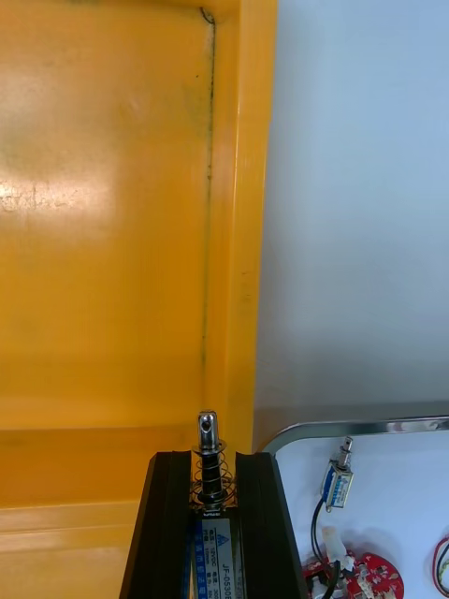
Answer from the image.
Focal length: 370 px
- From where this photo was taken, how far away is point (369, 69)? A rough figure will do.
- 23 centimetres.
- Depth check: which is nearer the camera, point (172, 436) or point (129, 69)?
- Point (129, 69).
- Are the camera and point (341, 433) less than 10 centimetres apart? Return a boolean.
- False
